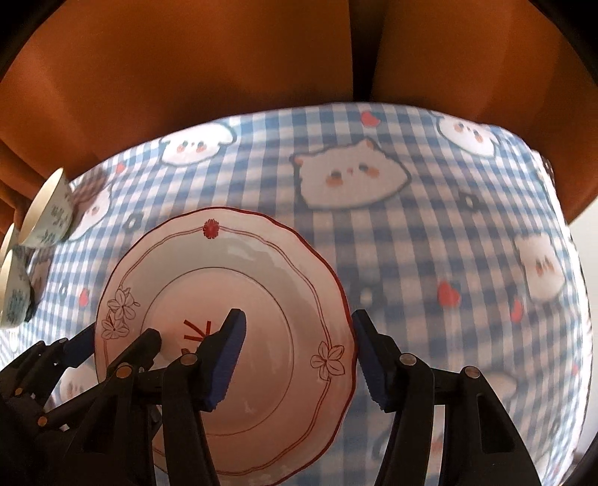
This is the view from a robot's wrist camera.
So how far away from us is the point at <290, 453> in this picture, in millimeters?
77
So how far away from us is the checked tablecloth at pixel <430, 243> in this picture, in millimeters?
155
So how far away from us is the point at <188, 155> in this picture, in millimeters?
226
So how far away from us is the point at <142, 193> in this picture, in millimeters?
211
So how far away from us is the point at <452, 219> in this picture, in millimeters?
162
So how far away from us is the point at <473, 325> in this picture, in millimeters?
125
